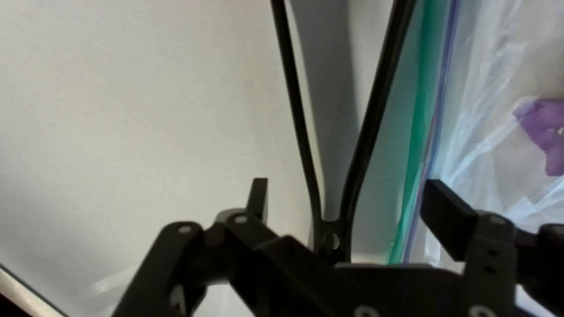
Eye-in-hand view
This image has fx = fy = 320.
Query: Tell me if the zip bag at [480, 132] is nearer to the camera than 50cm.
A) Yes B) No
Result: A
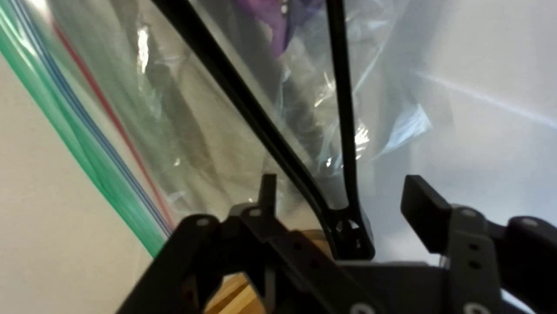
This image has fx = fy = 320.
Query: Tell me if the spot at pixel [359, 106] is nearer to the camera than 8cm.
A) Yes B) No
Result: B
